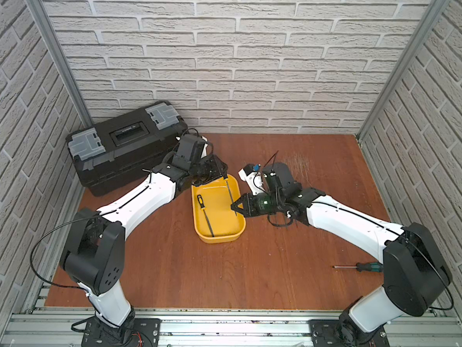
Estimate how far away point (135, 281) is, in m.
0.846
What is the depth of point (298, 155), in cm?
116.3
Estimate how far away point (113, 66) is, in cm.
101.6
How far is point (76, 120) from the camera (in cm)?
114.3
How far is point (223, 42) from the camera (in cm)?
95.4
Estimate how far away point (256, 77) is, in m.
1.061
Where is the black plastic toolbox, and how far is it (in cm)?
(118, 154), 94.1 cm
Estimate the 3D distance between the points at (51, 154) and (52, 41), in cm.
36.9
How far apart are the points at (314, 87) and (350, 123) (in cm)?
27.3
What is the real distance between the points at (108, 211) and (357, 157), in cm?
102.9
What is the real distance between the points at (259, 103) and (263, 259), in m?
0.606
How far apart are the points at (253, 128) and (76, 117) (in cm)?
74.1
